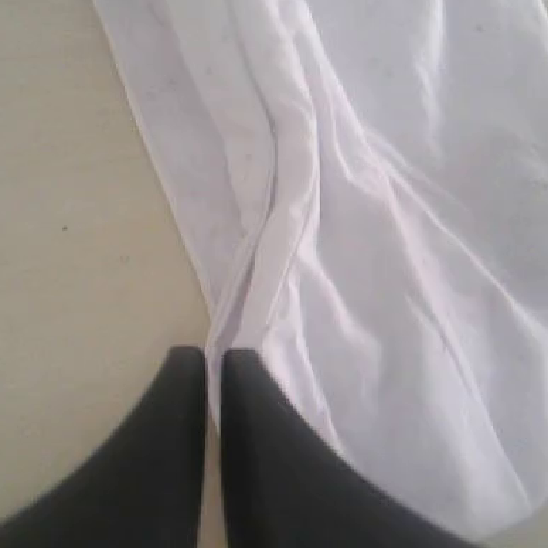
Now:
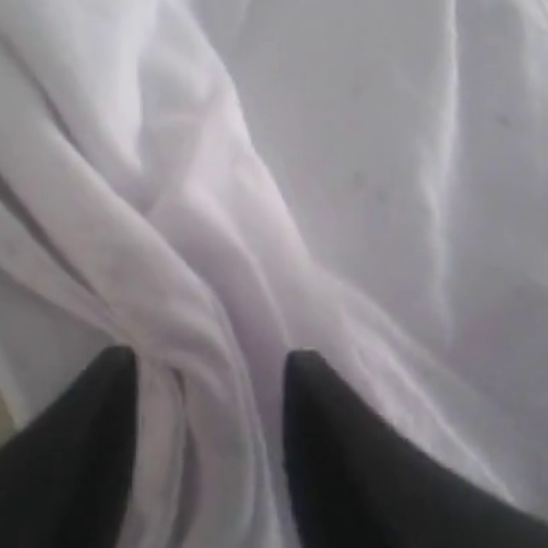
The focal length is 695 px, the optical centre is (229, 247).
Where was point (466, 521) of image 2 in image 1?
on the gripper
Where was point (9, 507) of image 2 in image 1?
on the gripper
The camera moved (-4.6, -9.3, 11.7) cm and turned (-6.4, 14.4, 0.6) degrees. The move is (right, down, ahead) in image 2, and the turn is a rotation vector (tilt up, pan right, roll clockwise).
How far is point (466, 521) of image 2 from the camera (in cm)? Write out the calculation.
Same point in image 1: it moves with the camera, so can't triangulate
Depth: about 6.0 cm
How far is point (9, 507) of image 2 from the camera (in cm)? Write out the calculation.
Same point in image 1: it moves with the camera, so can't triangulate
Depth: about 7.4 cm
